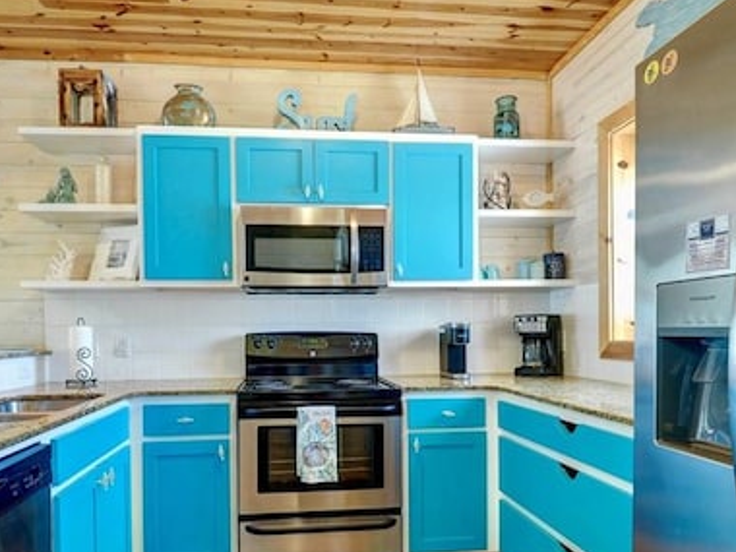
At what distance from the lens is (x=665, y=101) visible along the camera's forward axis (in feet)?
4.32

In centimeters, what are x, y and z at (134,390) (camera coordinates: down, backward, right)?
(55, -247, -111)

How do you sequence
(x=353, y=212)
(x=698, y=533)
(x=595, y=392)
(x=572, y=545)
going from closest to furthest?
(x=698, y=533) → (x=572, y=545) → (x=595, y=392) → (x=353, y=212)

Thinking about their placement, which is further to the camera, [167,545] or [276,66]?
[276,66]

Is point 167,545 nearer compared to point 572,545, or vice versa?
point 572,545

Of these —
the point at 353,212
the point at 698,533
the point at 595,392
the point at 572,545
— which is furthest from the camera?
the point at 353,212

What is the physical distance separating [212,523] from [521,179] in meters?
2.65

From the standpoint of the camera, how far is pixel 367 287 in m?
2.87

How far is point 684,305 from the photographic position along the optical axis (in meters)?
1.20

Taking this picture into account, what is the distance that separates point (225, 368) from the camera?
3068mm

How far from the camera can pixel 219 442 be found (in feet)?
8.13

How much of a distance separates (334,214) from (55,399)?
1.55 m

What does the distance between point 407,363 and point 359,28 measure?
1831mm

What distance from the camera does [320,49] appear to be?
3.18m

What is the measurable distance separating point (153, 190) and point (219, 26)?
914 mm

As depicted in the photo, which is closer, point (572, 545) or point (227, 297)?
point (572, 545)

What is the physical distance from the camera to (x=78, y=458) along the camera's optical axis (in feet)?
5.92

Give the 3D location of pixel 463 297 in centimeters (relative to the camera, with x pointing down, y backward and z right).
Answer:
(15, -333, 56)

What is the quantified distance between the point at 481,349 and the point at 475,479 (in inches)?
35.0

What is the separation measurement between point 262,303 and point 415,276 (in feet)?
2.91

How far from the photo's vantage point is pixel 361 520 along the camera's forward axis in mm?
2490

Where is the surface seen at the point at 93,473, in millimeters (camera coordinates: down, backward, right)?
(756, -1946, -1044)

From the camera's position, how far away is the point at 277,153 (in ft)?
9.41
